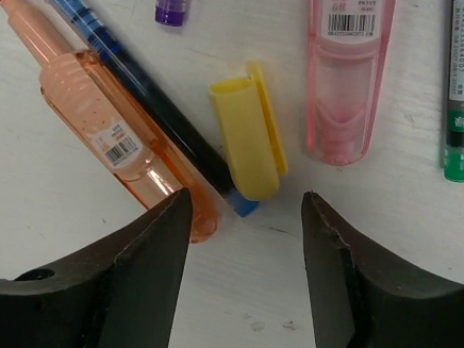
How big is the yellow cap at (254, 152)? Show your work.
Physical size ≈ 4.1 cm
Edges: (234, 79), (267, 197)
Size in pixels = √((267 - 234)² + (197 - 79)²) = 123 px
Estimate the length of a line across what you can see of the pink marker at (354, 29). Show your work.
Physical size ≈ 2.4 cm
Edges: (309, 28), (390, 30)
Size in pixels = √((390 - 309)² + (30 - 28)²) = 81 px
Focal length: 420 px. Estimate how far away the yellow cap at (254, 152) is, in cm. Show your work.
Distance = focal length · physical size / size in pixels = 420 · 4.1 / 123 = 14.0 cm
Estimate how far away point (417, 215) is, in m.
0.156
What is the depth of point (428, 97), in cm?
13.8
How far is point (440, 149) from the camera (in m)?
0.144
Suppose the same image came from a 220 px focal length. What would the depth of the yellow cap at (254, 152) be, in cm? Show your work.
Distance = focal length · physical size / size in pixels = 220 · 4.1 / 123 = 7.3 cm
